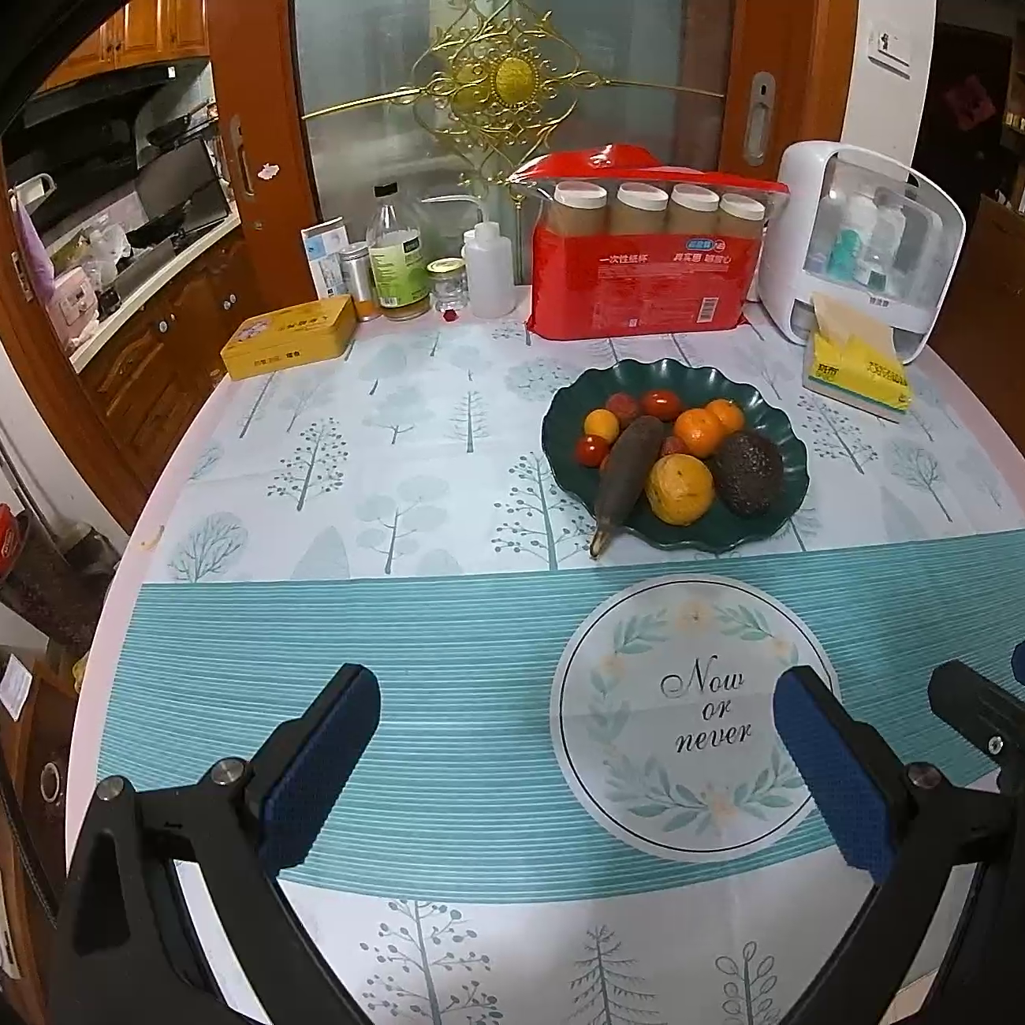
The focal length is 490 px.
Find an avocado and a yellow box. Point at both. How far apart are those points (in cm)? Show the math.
Avocado: at (747, 464), depth: about 35.7 cm
Yellow box: at (308, 333), depth: about 50.9 cm
Gap in the image plane: about 50.8 cm
Depth gap = 50.9 - 35.7 = 15.2 cm
Distance = sqrt(gap in the image plane^2 + depth gap^2) = sqrt(50.8^2 + 15.2^2) = 53.0 cm
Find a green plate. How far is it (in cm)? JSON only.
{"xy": [721, 528], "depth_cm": 37.3}
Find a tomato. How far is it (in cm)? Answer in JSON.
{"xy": [659, 404], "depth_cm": 43.8}
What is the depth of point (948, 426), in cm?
49.9
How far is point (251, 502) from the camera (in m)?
0.396
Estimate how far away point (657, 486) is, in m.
0.355
